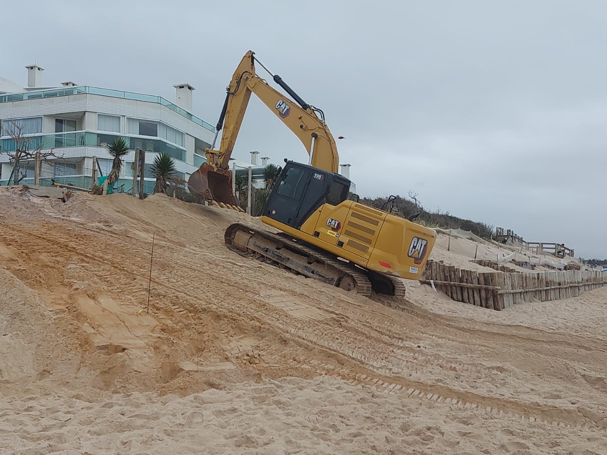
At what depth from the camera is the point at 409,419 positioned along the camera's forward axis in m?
4.93

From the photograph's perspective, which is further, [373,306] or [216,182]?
[216,182]

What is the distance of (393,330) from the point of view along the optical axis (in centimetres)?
892

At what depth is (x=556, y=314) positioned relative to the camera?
13.6 meters

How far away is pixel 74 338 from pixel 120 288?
1874 millimetres

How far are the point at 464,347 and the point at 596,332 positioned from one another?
12.8 ft

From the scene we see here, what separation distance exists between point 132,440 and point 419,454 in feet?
7.25

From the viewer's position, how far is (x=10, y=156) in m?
17.7

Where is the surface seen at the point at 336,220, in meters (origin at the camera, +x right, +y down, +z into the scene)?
(0.71, -0.15, 11.59)

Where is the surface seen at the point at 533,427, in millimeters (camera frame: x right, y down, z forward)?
(2098, 1833, 5058)

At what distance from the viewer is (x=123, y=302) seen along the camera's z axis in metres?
7.24

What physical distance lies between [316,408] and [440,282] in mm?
10185

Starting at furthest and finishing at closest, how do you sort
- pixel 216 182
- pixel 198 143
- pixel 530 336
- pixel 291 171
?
pixel 198 143 → pixel 216 182 → pixel 291 171 → pixel 530 336

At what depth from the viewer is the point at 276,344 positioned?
22.9ft

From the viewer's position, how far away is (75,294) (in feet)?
23.0

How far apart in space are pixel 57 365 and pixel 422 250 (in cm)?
778

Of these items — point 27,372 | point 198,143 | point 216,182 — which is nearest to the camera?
point 27,372

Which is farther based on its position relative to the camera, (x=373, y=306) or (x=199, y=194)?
(x=199, y=194)

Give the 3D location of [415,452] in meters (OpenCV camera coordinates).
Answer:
(0.87, 1.75, 4.23)

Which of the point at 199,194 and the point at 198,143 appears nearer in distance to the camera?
the point at 199,194

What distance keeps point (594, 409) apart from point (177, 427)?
4130 millimetres

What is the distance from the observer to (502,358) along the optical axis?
7700 millimetres

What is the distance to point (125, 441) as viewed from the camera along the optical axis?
13.2ft
